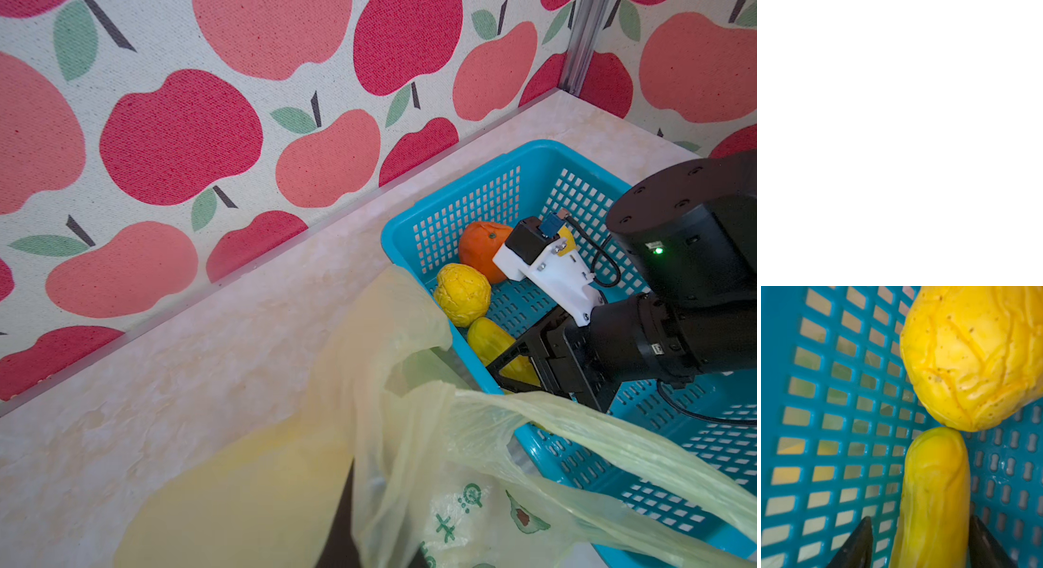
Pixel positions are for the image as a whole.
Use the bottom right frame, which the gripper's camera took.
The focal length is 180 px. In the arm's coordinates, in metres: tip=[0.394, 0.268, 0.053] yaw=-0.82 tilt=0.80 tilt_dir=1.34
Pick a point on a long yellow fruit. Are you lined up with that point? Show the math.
Long yellow fruit: pixel (934, 506)
Where the gripper would land, going straight down: (917, 525)
Offset right in the image ≈ 0.018 m
Offset up in the image ≈ 0.015 m
Image right, in the arm's axes = (cos(yaw), sin(yaw)) = (cos(-0.82), sin(-0.82)) = (0.682, -0.731)
Image up, in the arm's axes = (-sin(yaw), cos(yaw)) = (0.731, 0.682)
Move = offset right × image right + offset up × image up = 0.018 × (0.682, -0.731) + 0.015 × (0.731, 0.682) = (0.023, -0.003) m
Target = tip + move = (0.394, 0.268) + (0.023, -0.003) = (0.417, 0.265) m
Length of the move = √(0.023² + (-0.003)²) = 0.023 m
Lined up (within 0.02 m)? 0.023 ≥ 0.02, so no
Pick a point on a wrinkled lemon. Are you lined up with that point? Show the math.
Wrinkled lemon: pixel (980, 352)
Where the gripper would land, going straight down: (917, 525)
Offset right in the image ≈ 0.042 m
Offset up in the image ≈ 0.065 m
Image right, in the arm's axes = (cos(yaw), sin(yaw)) = (cos(-0.82), sin(-0.82)) = (0.682, -0.731)
Image up, in the arm's axes = (-sin(yaw), cos(yaw)) = (0.731, 0.682)
Move = offset right × image right + offset up × image up = 0.042 × (0.682, -0.731) + 0.065 × (0.731, 0.682) = (0.076, 0.014) m
Target = tip + move = (0.394, 0.268) + (0.076, 0.014) = (0.470, 0.282) m
Length of the move = √(0.076² + 0.014²) = 0.077 m
Lined up (within 0.02 m)? 0.077 ≥ 0.02, so no
